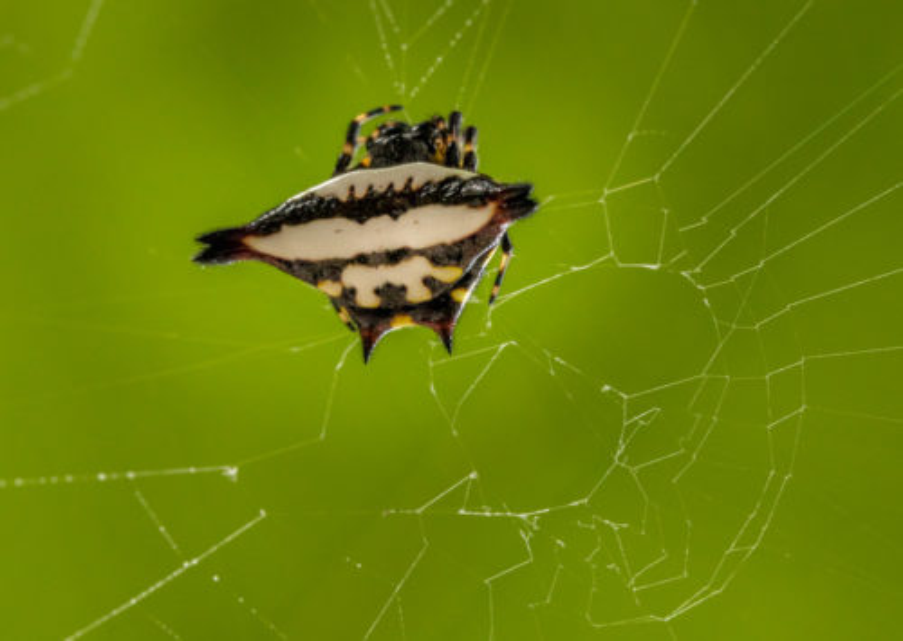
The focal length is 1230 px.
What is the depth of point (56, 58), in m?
0.05
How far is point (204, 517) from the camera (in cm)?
5.9
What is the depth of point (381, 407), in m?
0.06
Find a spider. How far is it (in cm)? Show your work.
Pixel: (390, 228)
Edges: (195, 260), (531, 199)
Size in pixels = √((531 − 195)² + (260 − 199)²) = 341 px
Physical size ≈ 1.2 cm
Depth = focal length × physical size / size in pixels = 1230 × 1.2 / 341 = 4.3 cm
